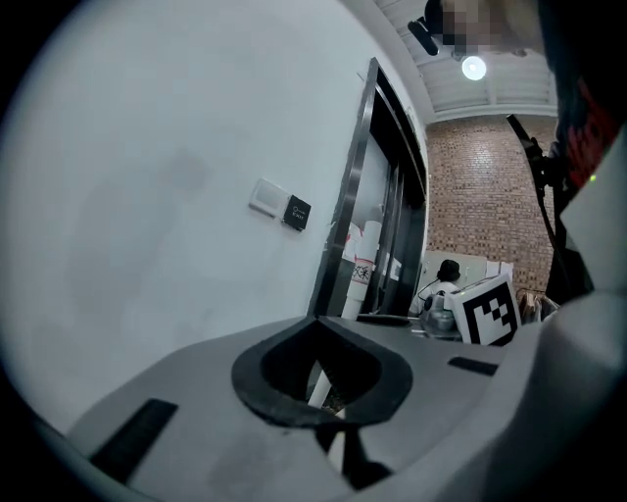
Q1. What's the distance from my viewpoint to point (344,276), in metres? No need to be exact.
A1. 1.05

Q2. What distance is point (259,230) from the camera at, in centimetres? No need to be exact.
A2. 39

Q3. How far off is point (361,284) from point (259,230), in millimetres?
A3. 316

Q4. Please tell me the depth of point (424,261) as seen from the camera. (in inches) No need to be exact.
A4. 99

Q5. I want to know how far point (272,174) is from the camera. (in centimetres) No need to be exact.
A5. 40

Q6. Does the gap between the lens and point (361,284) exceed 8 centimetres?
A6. yep

